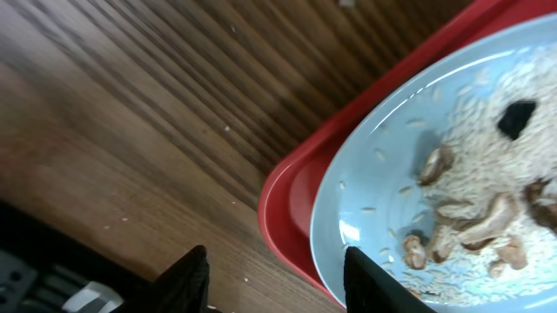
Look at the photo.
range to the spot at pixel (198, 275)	84 millimeters
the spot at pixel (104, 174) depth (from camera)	165 millimeters
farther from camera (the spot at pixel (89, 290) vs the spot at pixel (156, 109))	the spot at pixel (89, 290)
